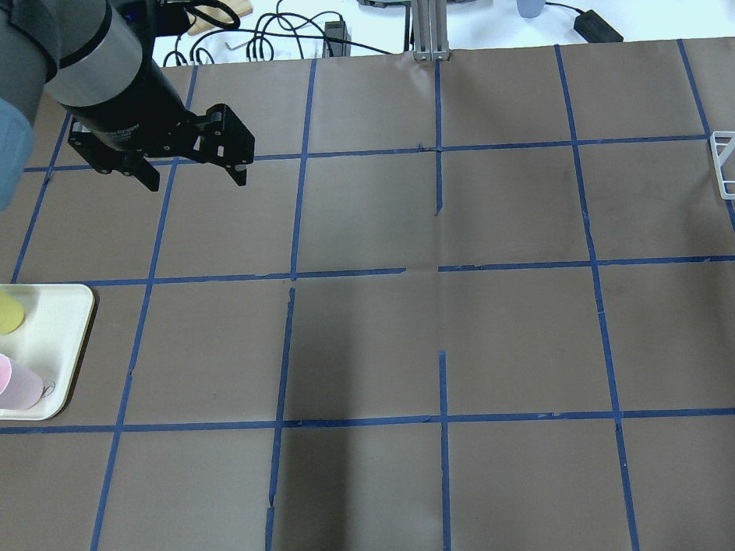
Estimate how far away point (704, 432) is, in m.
0.761
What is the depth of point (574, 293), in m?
0.857
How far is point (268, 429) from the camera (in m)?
0.795
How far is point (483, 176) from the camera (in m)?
0.951
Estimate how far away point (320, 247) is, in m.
0.911
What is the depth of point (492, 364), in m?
0.813
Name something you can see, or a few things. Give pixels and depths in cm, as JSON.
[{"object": "blue cup on desk", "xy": [530, 8], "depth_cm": 119.1}, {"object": "aluminium frame post", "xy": [430, 19], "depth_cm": 97.7}, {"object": "cream plastic tray", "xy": [51, 335], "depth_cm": 86.9}, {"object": "black power adapter", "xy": [589, 25], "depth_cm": 116.4}]
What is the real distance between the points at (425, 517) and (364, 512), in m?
0.084
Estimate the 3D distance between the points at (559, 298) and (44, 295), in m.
0.841
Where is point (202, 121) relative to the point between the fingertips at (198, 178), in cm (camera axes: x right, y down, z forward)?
4.5, -3.2, -9.7
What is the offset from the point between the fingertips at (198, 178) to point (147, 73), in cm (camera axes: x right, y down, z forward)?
2.9, -5.0, -15.8
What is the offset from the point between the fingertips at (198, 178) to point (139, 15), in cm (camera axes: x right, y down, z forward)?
0.9, -10.5, -13.3
